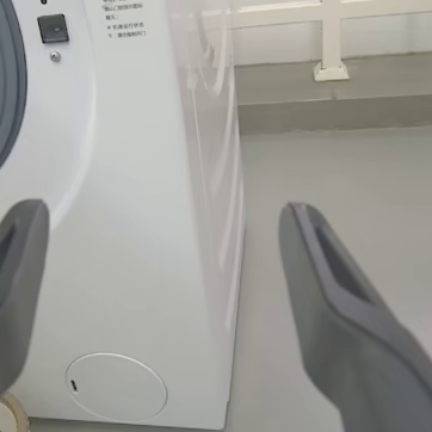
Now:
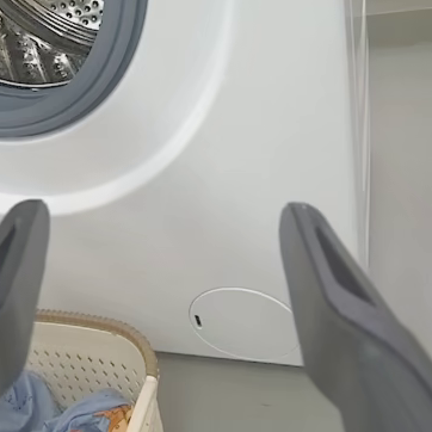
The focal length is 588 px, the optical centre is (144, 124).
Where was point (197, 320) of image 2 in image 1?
[73, 385]
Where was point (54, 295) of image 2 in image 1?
out of view
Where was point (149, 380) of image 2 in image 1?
out of view
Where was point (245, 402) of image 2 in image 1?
out of view
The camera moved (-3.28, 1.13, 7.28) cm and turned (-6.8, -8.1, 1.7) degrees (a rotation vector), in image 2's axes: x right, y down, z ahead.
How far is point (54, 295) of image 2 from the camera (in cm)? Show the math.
Match in image 1: out of view, so can't triangulate
Depth ≈ 61.0 cm
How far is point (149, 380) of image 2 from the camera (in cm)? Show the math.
Match in image 1: out of view, so can't triangulate
Depth ≈ 44.7 cm
